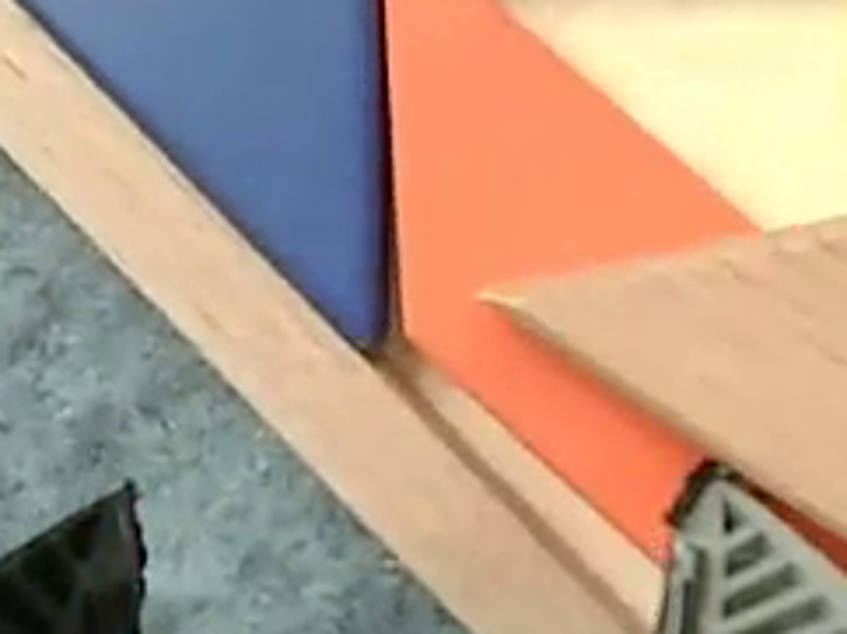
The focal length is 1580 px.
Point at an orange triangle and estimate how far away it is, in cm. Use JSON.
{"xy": [530, 176], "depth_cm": 12.8}
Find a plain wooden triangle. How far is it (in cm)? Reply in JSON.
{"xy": [817, 352], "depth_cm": 12.0}
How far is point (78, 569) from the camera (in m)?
0.12
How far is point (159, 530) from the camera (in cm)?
14.7
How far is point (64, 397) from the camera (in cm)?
14.9
